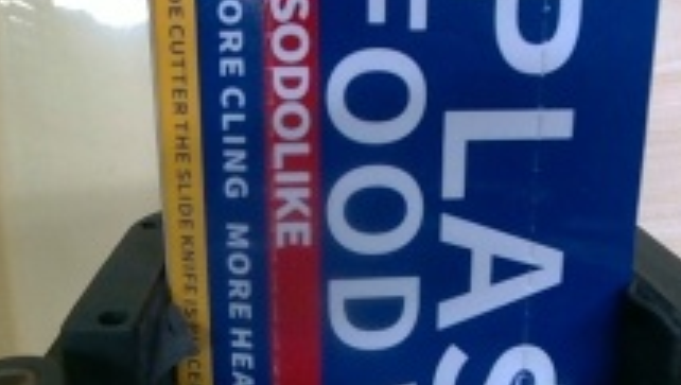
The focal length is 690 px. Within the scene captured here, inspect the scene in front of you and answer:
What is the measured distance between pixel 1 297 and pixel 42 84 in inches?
3.78

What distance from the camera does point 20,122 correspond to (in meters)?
0.300

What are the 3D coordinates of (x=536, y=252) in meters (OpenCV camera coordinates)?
(0.023, 0.007, 0.082)

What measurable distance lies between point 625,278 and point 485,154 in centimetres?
2.3

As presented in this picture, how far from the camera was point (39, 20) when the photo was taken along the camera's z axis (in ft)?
0.972

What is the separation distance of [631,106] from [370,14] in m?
0.032

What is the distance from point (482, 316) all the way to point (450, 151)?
2.0 cm

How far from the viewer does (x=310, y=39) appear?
0.075 m

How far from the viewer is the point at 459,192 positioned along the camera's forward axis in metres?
0.079

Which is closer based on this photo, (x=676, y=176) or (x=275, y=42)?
(x=275, y=42)

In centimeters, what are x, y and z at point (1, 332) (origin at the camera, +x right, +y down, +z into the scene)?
(-14.8, 6.1, 29.3)

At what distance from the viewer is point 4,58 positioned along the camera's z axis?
0.295 meters

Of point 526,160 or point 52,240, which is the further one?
point 52,240

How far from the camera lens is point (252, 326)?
3.13 inches

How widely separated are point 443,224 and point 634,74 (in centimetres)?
2.7

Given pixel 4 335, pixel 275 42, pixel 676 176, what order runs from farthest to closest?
pixel 676 176 > pixel 4 335 > pixel 275 42

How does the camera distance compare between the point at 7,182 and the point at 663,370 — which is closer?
the point at 663,370

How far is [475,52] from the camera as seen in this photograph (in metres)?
0.077

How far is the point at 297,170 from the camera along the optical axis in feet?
0.252

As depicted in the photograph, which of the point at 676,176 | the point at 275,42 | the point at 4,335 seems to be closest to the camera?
the point at 275,42

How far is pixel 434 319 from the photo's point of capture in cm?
8.1

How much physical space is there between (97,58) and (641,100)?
26.9cm

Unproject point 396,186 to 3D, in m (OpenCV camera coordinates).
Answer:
(0.006, -0.001, 0.078)
